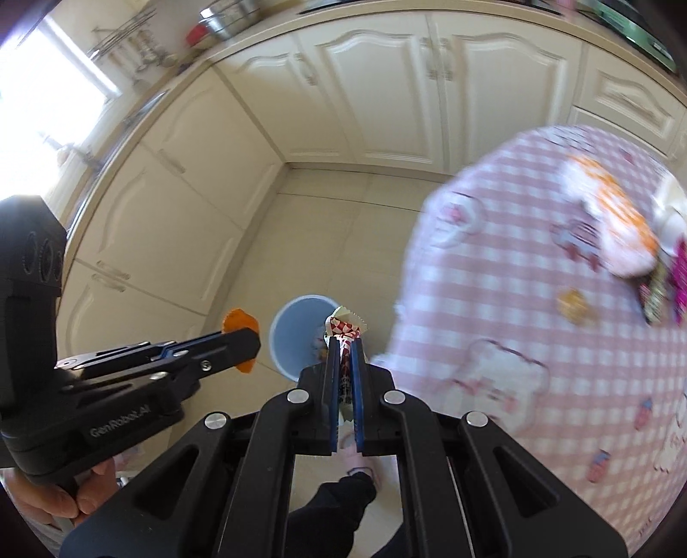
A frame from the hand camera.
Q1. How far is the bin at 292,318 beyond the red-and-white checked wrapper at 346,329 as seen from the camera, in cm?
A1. 65.6 centimeters

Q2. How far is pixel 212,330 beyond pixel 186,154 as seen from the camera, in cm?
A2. 36.5 centimeters

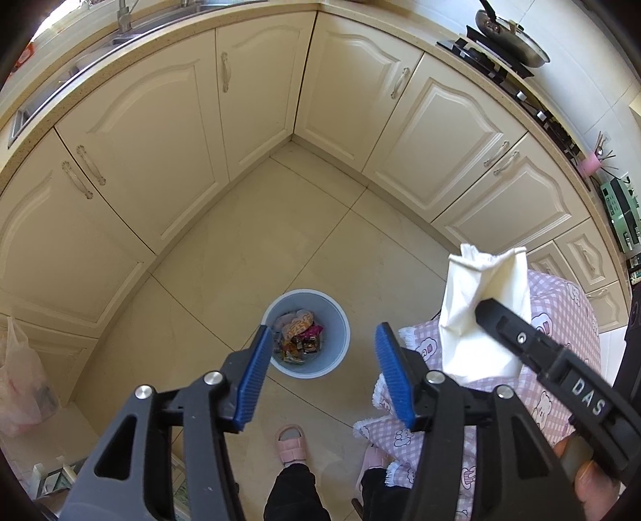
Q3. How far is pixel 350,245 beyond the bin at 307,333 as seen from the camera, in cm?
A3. 21.5 centimeters

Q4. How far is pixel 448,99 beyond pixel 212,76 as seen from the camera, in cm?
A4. 12.2 centimeters

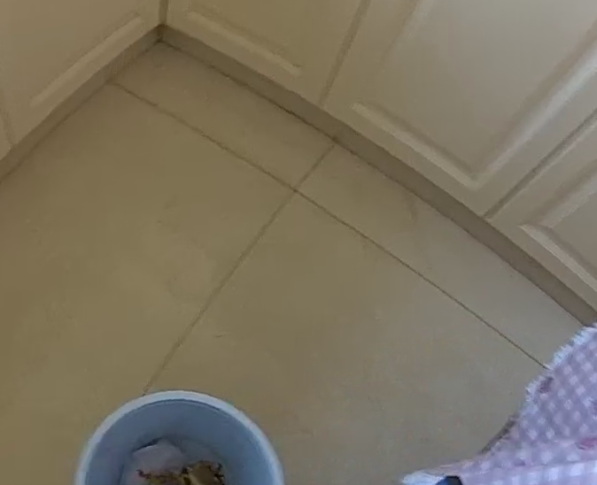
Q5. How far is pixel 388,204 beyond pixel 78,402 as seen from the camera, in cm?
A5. 32.2 centimeters

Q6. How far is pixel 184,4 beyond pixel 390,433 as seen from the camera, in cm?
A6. 15.6 centimeters

